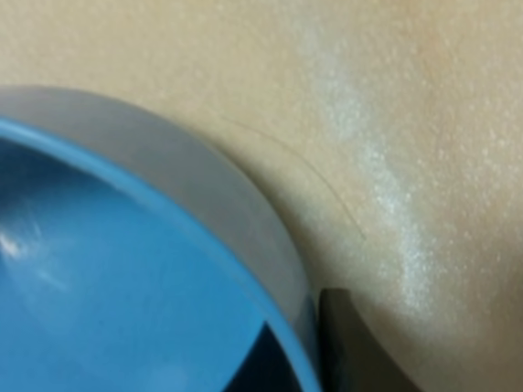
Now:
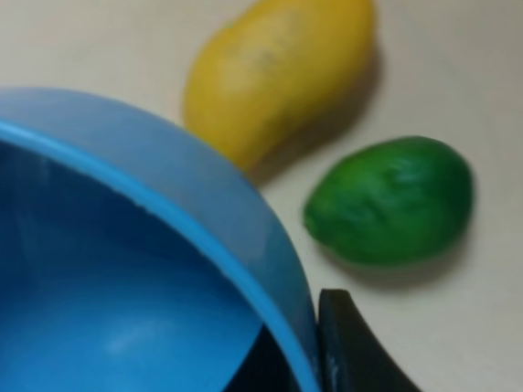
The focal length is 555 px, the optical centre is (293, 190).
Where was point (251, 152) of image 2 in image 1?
out of view
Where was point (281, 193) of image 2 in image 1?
out of view
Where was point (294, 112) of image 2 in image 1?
out of view
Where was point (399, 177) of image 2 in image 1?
out of view
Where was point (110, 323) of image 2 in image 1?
out of view
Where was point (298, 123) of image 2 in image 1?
out of view
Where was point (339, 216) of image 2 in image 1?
out of view
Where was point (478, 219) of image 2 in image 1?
out of view
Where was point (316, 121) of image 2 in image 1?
out of view
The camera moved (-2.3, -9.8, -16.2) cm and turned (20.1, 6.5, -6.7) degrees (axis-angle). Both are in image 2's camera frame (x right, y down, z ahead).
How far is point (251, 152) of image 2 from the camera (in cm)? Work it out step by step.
Match in image 1: out of view, so can't triangulate
Depth by eye ≈ 26.8 cm
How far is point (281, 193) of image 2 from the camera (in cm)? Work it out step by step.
Match in image 1: out of view, so can't triangulate
Depth by eye ≈ 29.8 cm
